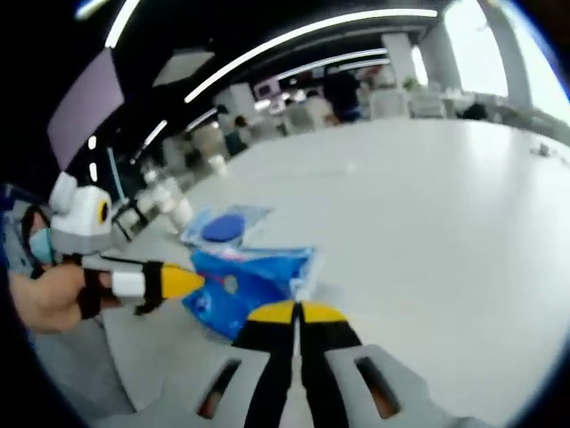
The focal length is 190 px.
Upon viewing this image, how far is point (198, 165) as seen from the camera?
168.63 inches

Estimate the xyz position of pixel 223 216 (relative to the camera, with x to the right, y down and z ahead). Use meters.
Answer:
(-0.151, -0.003, 0.390)

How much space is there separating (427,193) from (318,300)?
0.243 meters

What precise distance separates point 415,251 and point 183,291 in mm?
253

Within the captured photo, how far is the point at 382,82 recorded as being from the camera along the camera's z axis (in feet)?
11.238

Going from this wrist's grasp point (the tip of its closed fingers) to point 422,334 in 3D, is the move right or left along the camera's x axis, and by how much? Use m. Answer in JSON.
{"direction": "right", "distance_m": 0.098}

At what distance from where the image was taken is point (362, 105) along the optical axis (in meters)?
2.171

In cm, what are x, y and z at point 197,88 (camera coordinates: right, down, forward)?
(-227.3, -303.0, 325.3)

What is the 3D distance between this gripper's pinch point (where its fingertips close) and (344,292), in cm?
6.8

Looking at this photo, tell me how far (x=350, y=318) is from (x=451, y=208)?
0.706 feet

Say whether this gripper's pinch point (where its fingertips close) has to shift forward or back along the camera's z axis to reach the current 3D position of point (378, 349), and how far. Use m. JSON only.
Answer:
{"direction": "back", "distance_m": 0.072}

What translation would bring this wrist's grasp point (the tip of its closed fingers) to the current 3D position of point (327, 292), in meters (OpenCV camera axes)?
(0.023, 0.022, 0.058)

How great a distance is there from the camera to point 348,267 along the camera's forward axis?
202 millimetres

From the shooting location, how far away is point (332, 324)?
0.253 ft

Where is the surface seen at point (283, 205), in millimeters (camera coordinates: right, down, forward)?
(-20, -24, 369)

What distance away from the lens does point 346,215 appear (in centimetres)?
28.2

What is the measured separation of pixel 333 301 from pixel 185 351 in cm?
18.7

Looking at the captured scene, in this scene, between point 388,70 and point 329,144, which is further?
point 388,70

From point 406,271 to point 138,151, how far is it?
536.4 cm

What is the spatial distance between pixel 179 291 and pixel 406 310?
8.48 inches

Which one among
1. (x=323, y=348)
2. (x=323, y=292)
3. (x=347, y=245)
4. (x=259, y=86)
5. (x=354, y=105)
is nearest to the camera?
(x=323, y=348)

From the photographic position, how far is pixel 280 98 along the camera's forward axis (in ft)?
9.857

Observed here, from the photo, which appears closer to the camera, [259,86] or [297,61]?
[259,86]

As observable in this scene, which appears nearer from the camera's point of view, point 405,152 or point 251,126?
point 405,152

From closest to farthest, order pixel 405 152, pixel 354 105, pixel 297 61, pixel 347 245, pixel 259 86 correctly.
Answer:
pixel 347 245 → pixel 405 152 → pixel 354 105 → pixel 259 86 → pixel 297 61

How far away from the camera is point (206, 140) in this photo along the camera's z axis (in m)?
3.893

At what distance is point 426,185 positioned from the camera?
271mm
